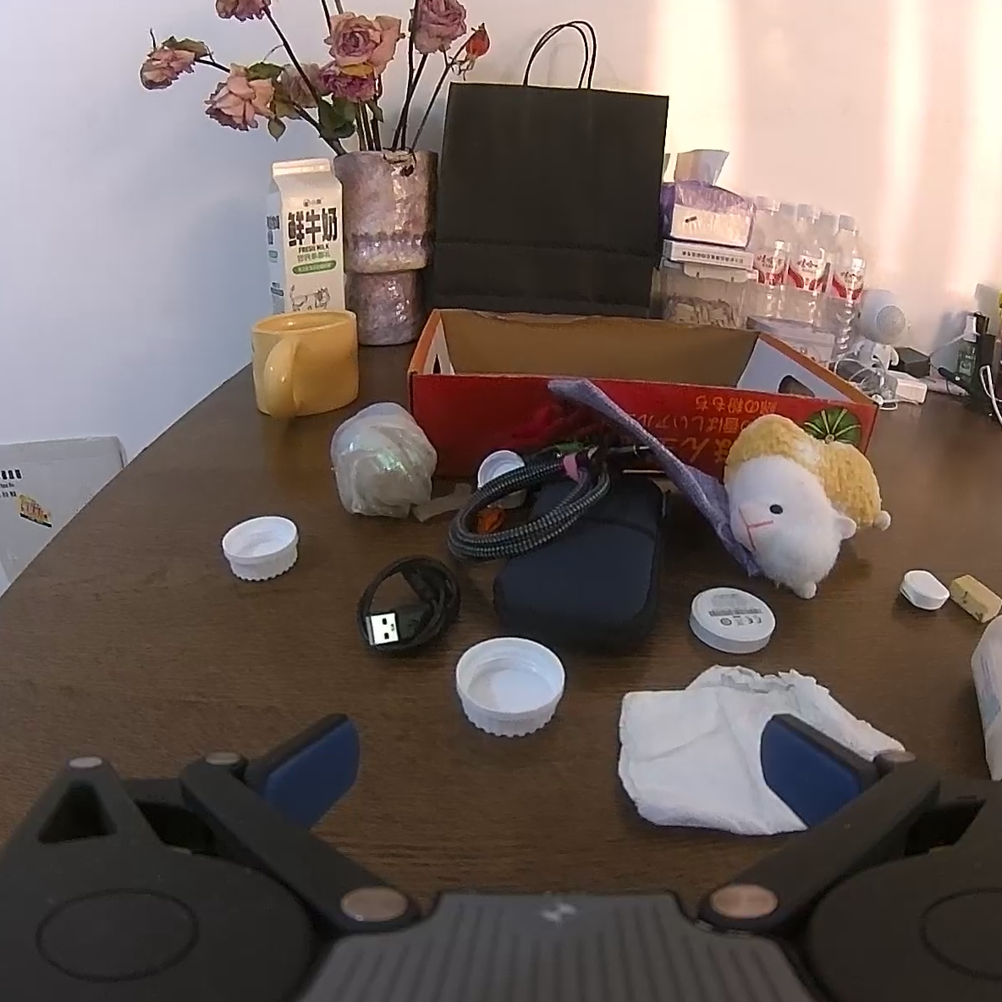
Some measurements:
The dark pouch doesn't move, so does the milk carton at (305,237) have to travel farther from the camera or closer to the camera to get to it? Closer
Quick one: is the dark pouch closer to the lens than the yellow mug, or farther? Closer
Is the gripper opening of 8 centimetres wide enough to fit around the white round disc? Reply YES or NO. YES
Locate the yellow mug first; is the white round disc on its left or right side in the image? Right
